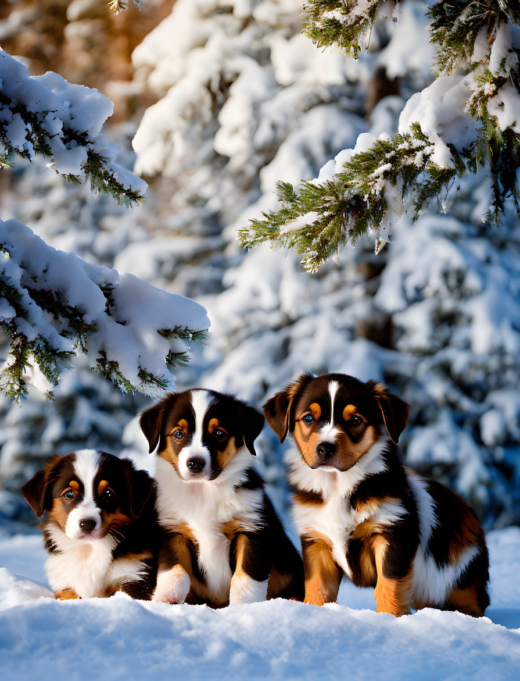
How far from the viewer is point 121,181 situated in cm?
317

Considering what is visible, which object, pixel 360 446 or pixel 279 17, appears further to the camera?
pixel 279 17

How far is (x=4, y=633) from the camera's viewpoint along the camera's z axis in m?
1.95

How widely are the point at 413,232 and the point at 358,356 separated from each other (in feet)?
6.41

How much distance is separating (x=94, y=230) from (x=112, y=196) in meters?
7.44

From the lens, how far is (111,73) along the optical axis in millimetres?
11164

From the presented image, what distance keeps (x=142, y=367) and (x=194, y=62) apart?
7.01 m

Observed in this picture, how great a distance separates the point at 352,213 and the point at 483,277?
565 cm

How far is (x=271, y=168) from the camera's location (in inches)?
317

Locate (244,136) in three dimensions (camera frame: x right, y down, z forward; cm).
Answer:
(-20, -270, 832)

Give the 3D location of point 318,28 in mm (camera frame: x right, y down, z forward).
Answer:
(271, -1436, 2895)

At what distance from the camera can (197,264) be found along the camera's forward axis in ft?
32.0

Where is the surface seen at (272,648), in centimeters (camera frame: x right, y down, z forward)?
(4, 100, 203)

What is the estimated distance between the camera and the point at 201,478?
8.81 feet

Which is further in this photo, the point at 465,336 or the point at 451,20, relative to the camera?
the point at 465,336

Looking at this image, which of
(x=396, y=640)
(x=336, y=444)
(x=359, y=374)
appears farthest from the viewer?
(x=359, y=374)

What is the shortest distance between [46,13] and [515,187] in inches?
443

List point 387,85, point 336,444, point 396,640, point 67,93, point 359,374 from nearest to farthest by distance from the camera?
point 396,640 → point 336,444 → point 67,93 → point 359,374 → point 387,85

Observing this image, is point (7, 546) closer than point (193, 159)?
Yes

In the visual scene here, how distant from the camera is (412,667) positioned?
198cm

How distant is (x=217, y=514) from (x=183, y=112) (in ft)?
23.5

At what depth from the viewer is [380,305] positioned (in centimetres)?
799

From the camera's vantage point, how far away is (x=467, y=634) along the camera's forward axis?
2262mm
